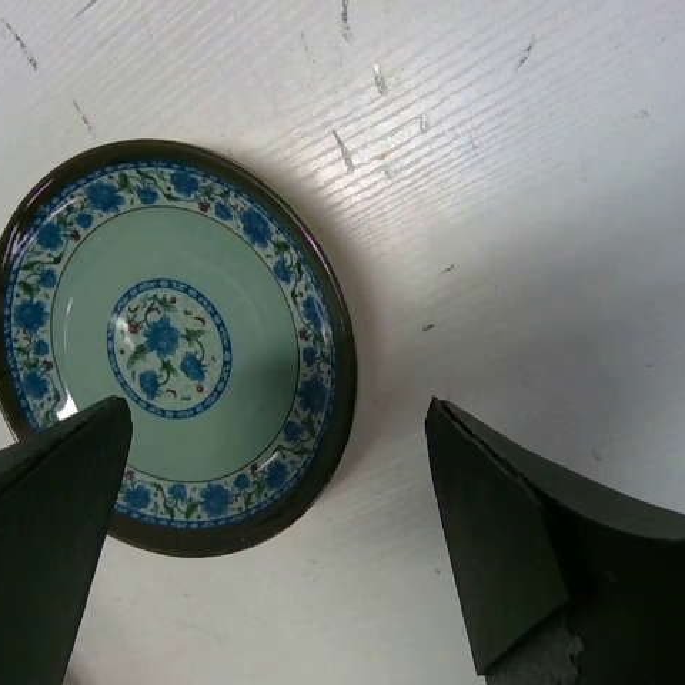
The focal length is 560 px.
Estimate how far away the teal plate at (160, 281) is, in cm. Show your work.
Physical size ≈ 14.8 cm
Opposite edges: (28, 195), (320, 491)
Size in the image = sqrt((320 - 28)^2 + (491 - 195)^2) = 416 px
Depth = focal length * physical size / size in the image = 560 * 14.8 / 416 = 19.9 cm
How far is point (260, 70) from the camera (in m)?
0.195
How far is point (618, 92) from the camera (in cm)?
16.9
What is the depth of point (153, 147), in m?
0.182
